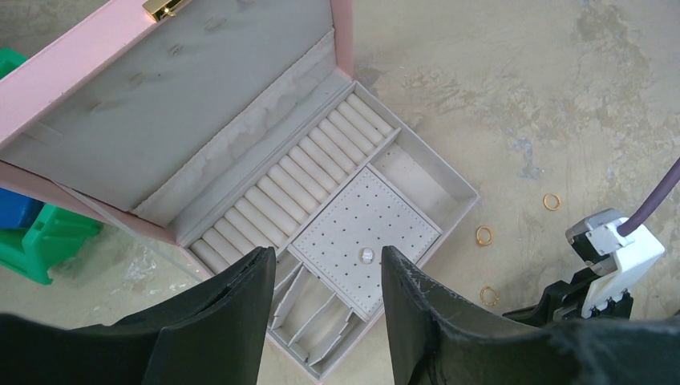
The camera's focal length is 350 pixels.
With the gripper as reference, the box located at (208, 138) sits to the left.
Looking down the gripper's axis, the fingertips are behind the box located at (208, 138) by 129 mm.
